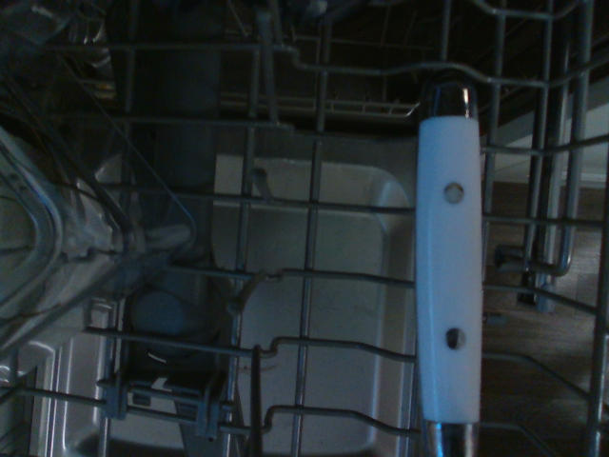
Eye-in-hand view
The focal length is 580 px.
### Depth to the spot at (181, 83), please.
The estimated depth of the spot at (181, 83) from the camera is 10.1 in.

